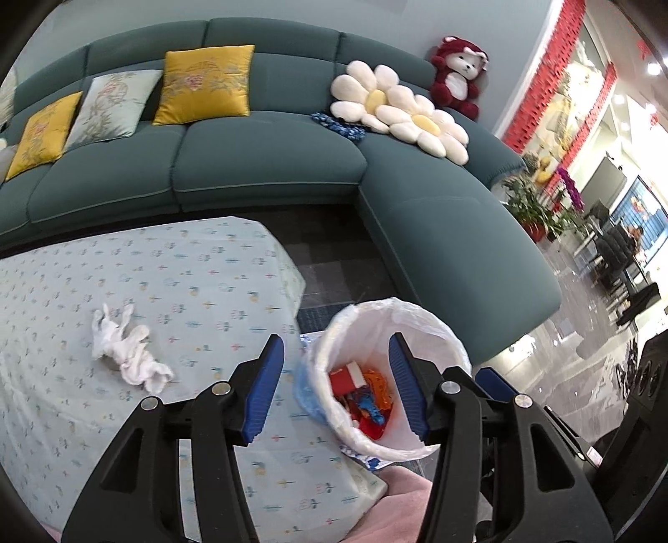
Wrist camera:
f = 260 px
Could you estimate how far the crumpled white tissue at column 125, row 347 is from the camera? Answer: Somewhere near 245 mm.
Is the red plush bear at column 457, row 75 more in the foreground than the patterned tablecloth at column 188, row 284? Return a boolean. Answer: False
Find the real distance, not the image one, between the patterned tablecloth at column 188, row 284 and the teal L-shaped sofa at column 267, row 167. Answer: 546 mm
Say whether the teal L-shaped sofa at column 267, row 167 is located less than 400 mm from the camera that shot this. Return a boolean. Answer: False
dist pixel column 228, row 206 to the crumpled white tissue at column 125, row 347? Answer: Straight line: 684 mm.
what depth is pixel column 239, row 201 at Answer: Approximately 825 mm.
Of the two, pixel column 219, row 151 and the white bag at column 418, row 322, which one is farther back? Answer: Pixel column 219, row 151 is the farther one.
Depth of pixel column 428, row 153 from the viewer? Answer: Maybe 1064 mm.
